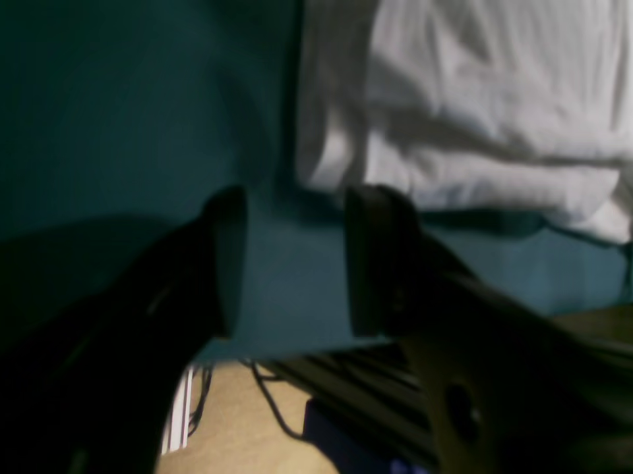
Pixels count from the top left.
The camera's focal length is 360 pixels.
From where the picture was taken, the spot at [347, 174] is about 5.6 in away.
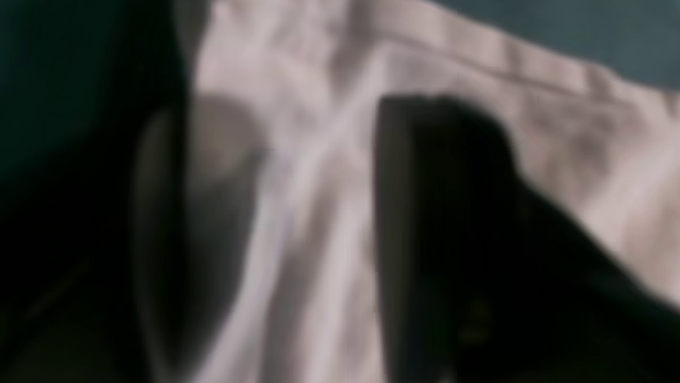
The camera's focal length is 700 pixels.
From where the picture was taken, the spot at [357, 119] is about 5.1 in away.
